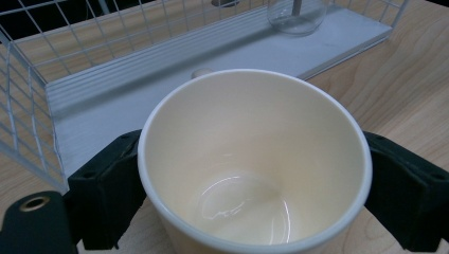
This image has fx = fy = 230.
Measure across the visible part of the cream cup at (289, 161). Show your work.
Actual size ~ 7.4 cm
Edge pixels: (139, 161), (371, 161)
Size in pixels = 371 - 139 = 232 px
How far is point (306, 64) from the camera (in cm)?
24.9
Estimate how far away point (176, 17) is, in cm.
36.4
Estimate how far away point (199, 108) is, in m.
0.103
